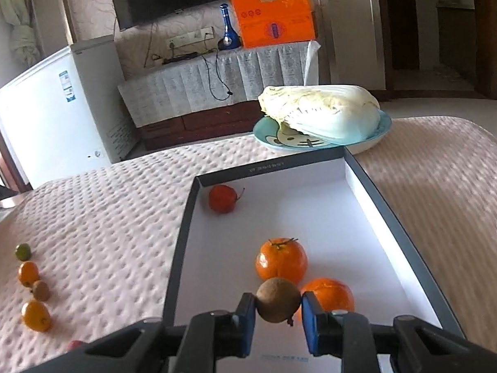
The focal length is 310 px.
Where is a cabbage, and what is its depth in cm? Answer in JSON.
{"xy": [321, 110], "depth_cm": 38.1}
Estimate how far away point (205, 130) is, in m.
1.763
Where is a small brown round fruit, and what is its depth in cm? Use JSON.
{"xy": [278, 299], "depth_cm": 13.1}
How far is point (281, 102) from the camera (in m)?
0.430
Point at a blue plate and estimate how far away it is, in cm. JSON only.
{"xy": [382, 131], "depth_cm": 37.8}
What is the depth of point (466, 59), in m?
2.180
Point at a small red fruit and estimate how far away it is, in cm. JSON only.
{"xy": [223, 198], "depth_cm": 32.2}
